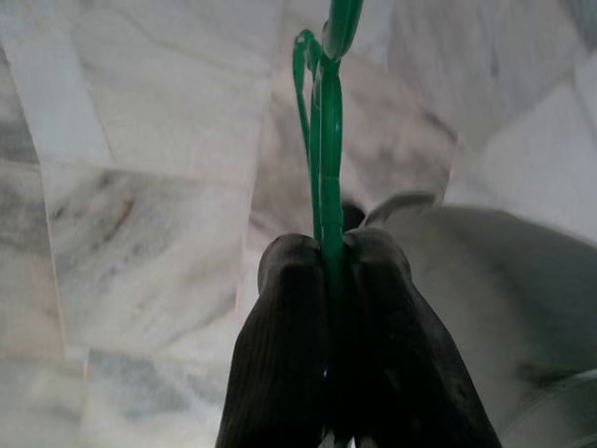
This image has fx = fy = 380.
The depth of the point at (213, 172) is 24.0 in.
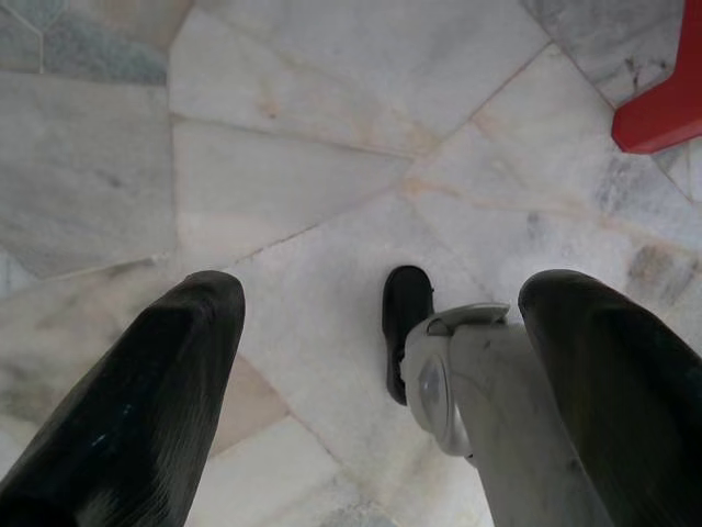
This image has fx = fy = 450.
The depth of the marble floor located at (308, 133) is 24.4 in.
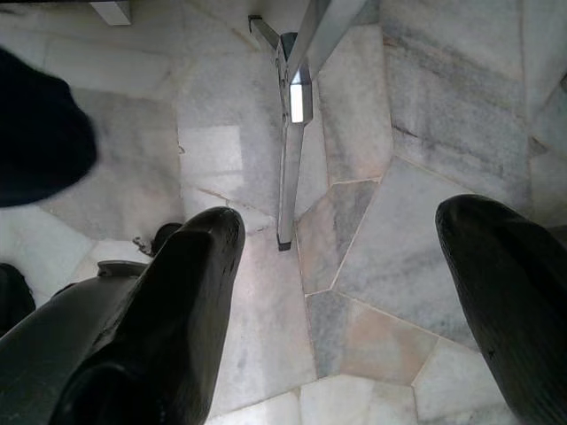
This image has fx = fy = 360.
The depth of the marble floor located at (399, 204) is 27.1 in.
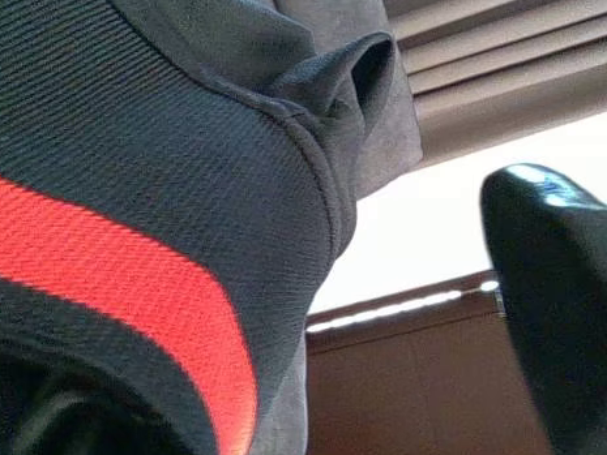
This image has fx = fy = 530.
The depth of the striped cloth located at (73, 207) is 2.5 in.
